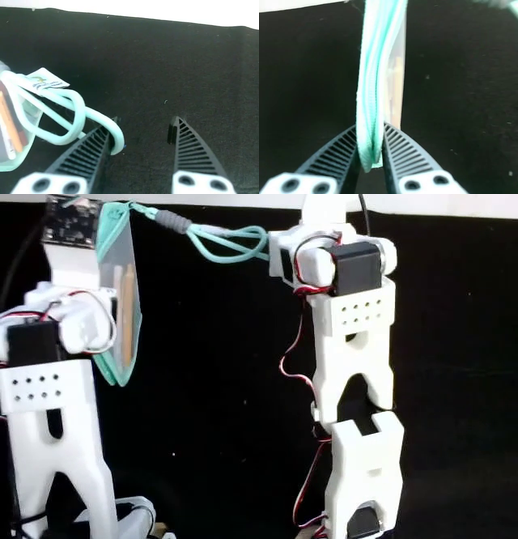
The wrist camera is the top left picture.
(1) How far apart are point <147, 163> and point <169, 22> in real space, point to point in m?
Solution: 0.299 metres.
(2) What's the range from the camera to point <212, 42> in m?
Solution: 0.378 metres.
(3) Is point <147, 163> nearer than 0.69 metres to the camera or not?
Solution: Yes.
